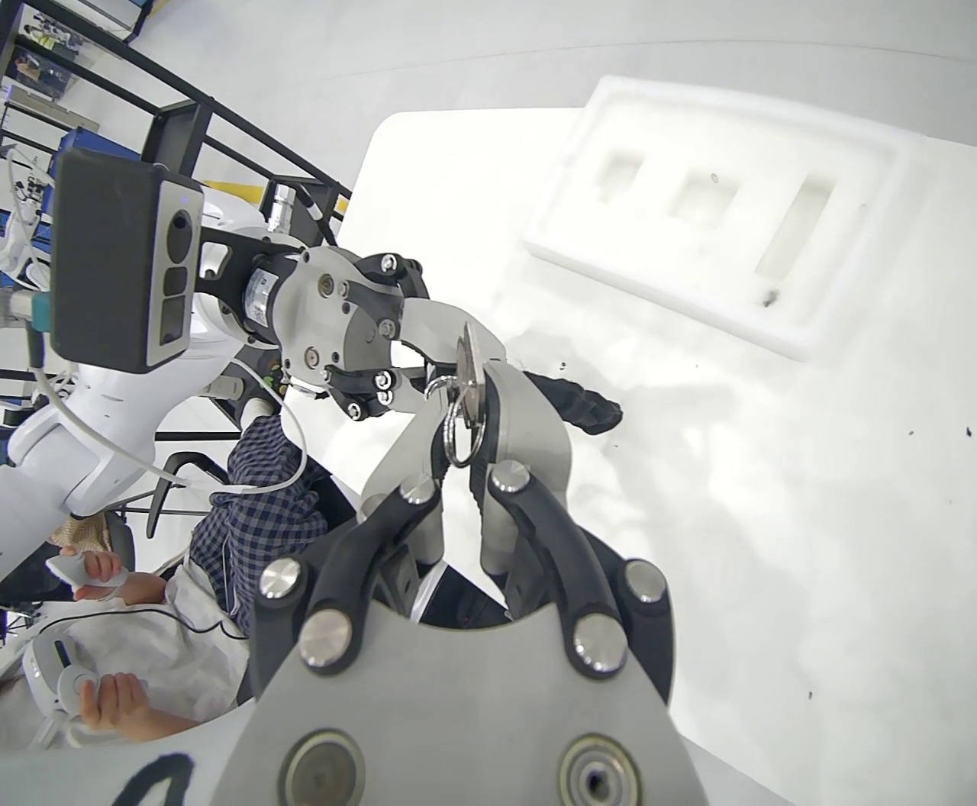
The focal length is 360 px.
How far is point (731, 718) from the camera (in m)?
0.308
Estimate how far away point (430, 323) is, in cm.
15.8
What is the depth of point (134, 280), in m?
0.109
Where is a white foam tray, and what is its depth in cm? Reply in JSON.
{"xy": [741, 211], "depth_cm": 32.0}
